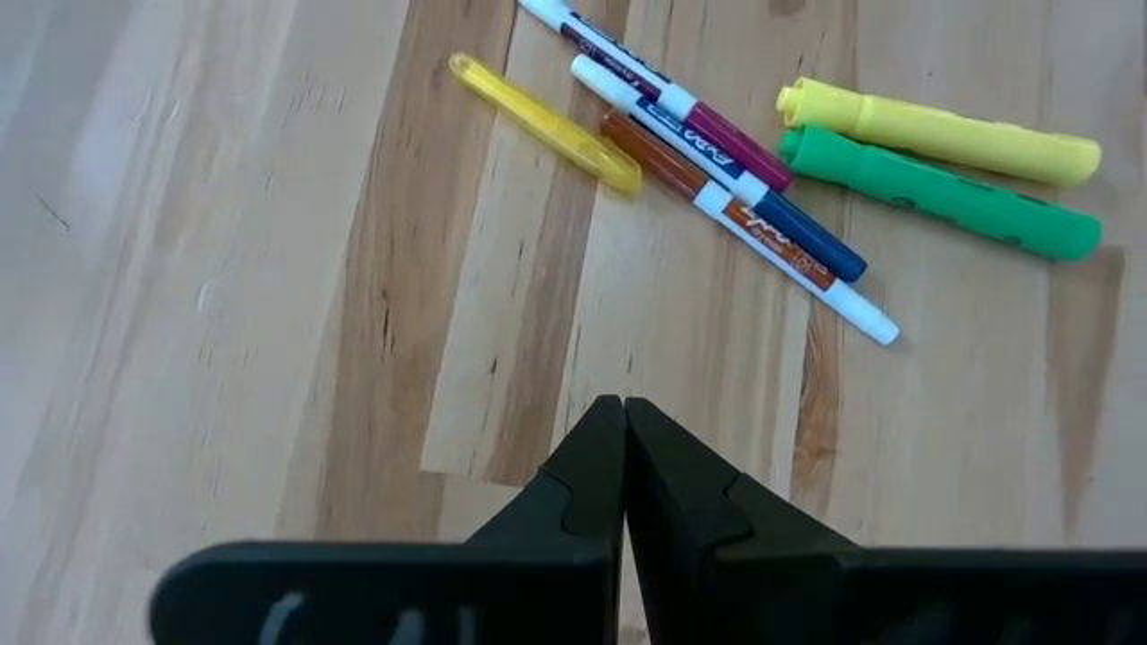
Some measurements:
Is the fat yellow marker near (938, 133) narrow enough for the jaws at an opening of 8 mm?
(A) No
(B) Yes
A
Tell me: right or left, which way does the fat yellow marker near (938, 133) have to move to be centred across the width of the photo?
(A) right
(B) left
B
